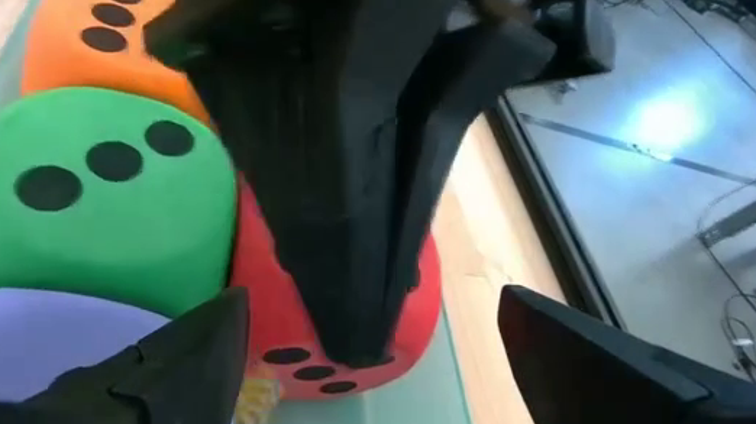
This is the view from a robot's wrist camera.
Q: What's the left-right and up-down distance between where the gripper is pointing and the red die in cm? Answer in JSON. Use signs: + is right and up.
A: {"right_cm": -2.5, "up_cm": -3.7}
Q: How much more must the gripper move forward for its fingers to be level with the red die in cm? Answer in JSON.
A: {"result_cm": 3.6}
